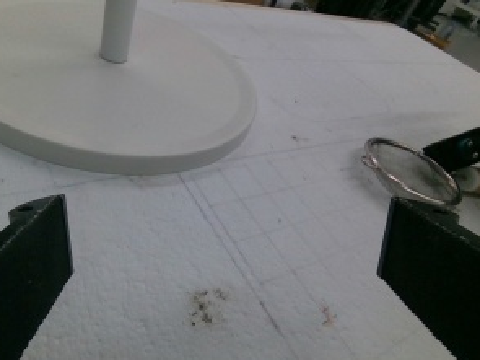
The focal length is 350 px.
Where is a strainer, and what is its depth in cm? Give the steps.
Location: (410, 171)
Edges: (363, 155), (457, 196)
Size in the image = sqrt((457 - 363)**2 + (196 - 155)**2) = 103 px
Actual size ~ 7.3 cm
Distance = focal length * actual size / size in the image = 350 * 7.3 / 103 = 24.8 cm
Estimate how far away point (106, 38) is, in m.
0.232
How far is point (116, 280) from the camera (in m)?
0.142
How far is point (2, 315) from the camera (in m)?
0.063
